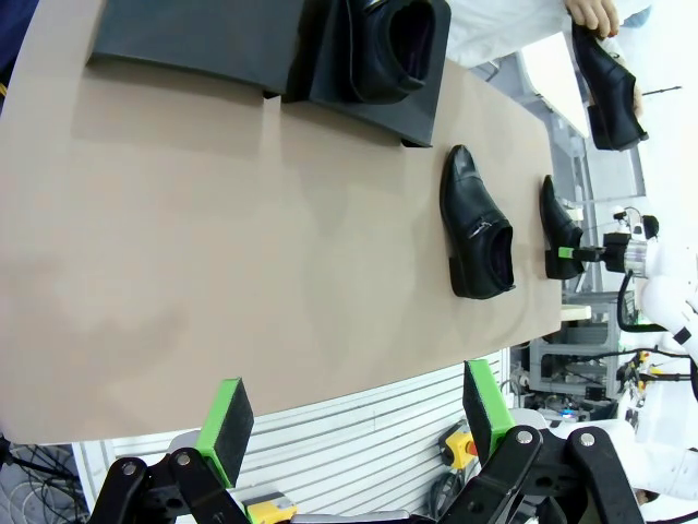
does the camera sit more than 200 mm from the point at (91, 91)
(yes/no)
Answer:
yes
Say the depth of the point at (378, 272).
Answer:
Close to 563 mm.
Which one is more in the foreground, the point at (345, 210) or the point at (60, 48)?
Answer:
Pretty sure it's the point at (60, 48).
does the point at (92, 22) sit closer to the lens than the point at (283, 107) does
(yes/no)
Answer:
yes
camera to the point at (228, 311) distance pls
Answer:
The depth is 418 mm.
